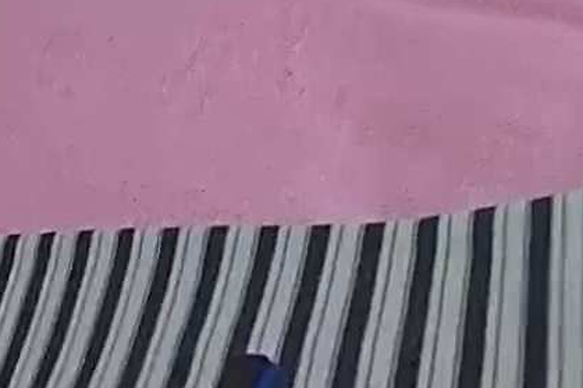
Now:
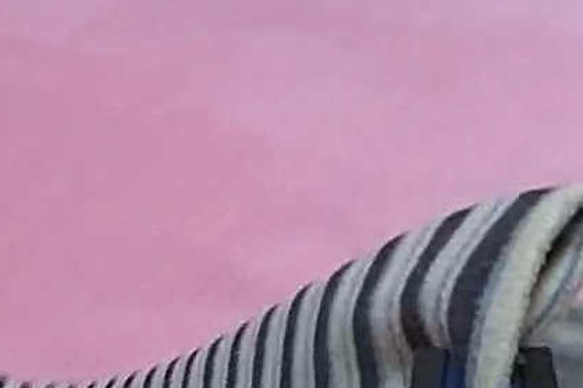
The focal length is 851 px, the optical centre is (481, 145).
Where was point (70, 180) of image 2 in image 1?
out of view
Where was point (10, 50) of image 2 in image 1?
out of view
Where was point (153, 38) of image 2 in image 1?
out of view
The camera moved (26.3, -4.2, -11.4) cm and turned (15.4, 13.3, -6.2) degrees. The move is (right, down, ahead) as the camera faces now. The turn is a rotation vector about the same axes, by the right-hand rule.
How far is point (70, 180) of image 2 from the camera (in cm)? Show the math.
In image 1: out of view, so can't triangulate
Estimated depth ≈ 52.0 cm
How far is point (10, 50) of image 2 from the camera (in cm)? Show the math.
In image 1: out of view, so can't triangulate
Estimated depth ≈ 68.0 cm
